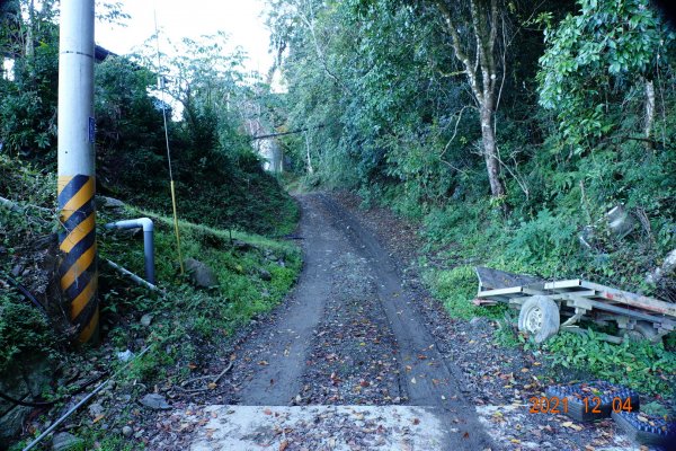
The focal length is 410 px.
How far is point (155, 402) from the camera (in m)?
4.117
